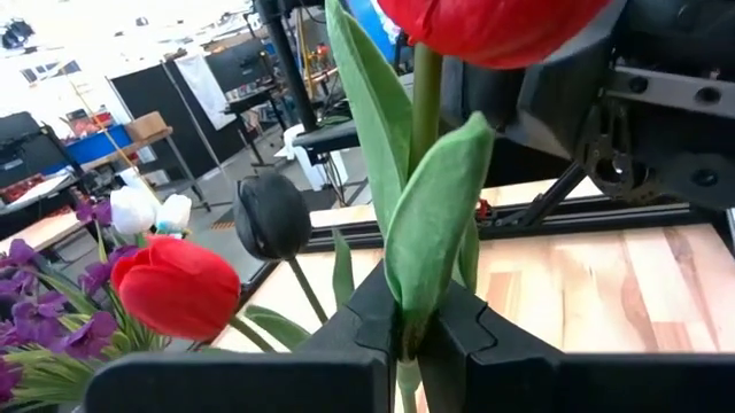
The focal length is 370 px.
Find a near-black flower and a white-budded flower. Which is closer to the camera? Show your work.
Near-black flower: pixel (271, 211), depth ~ 17.7 cm
White-budded flower: pixel (133, 210), depth ~ 35.0 cm
Comparison: 17.7 < 35.0
Answer: near-black flower
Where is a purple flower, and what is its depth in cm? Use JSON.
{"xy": [83, 344], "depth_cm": 23.1}
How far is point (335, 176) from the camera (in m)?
1.326
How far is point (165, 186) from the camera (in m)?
4.083
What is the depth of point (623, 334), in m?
0.392
